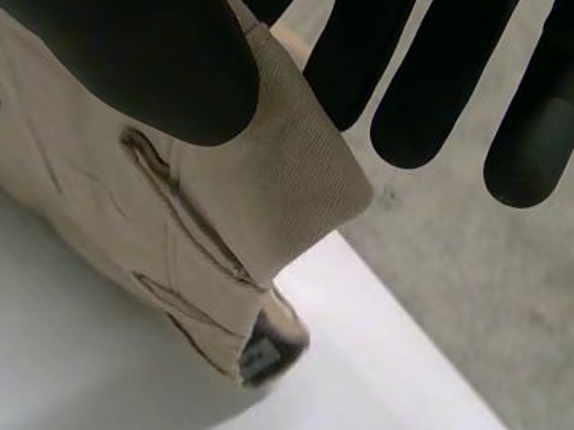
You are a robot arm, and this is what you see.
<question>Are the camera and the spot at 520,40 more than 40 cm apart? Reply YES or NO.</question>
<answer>YES</answer>
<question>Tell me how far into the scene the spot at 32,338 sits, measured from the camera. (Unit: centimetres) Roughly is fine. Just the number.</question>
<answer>36</answer>
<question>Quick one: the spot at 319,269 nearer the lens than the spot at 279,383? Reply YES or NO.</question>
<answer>NO</answer>
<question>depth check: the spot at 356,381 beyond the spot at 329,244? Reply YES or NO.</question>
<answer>NO</answer>
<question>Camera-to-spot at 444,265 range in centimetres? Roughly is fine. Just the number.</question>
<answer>69</answer>
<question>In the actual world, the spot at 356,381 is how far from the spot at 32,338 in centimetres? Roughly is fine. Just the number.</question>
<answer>28</answer>
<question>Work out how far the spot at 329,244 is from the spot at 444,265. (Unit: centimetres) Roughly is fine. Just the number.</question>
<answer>13</answer>
